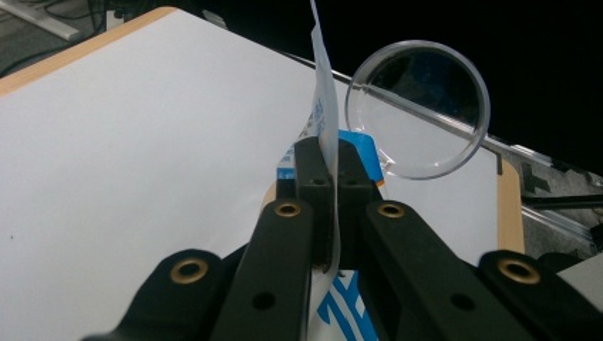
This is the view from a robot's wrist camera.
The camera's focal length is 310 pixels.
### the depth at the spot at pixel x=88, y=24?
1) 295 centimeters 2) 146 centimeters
2

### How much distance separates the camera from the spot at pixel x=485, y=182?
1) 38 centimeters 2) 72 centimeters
1

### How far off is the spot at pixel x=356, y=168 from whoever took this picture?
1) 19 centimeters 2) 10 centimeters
2

